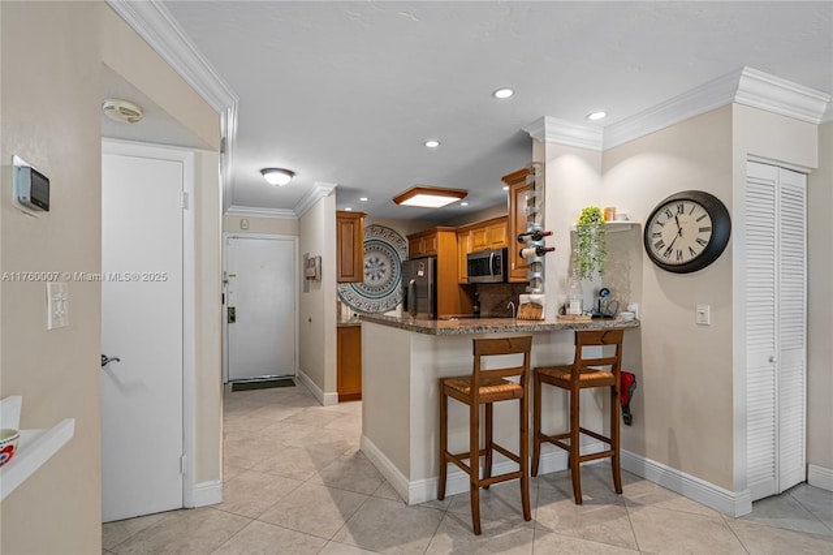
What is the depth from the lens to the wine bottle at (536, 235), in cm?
304.5
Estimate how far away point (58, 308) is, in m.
1.20
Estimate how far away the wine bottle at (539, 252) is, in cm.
303.5
